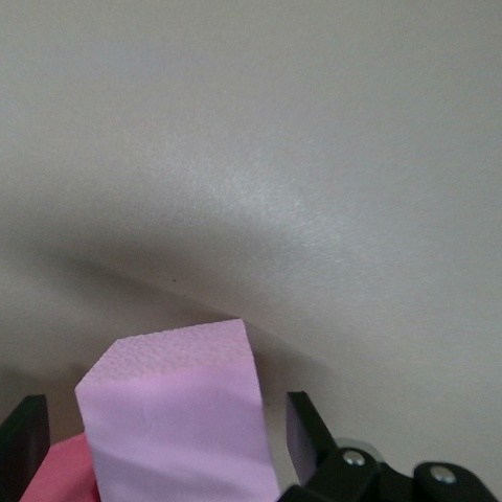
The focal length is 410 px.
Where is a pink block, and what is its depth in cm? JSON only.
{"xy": [169, 402], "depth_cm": 13.2}
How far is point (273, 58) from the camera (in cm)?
18.4
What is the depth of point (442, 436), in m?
0.187
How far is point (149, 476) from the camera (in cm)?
13.4
